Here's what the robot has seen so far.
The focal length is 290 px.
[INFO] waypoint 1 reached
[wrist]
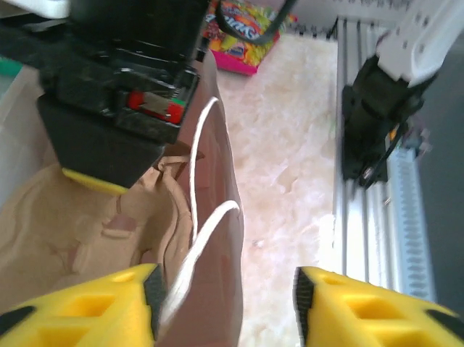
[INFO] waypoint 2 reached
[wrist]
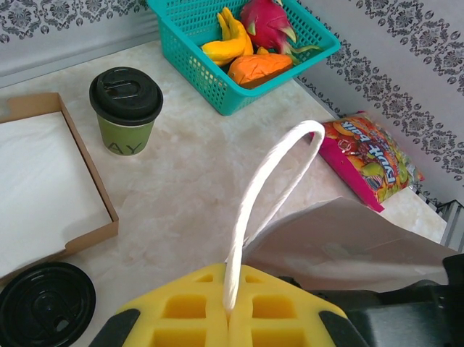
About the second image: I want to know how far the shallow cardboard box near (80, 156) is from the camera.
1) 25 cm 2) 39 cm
2
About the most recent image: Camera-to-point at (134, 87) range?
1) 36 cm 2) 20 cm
1
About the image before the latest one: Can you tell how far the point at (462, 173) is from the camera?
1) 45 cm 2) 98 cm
1
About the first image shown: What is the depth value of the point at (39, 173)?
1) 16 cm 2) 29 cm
1
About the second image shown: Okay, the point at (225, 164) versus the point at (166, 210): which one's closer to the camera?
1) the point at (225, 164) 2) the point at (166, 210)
2
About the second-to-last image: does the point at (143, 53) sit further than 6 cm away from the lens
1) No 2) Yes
2
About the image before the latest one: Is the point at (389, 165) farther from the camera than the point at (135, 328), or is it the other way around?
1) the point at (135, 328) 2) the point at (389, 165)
2
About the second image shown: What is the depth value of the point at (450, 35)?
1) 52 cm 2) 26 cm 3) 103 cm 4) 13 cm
1
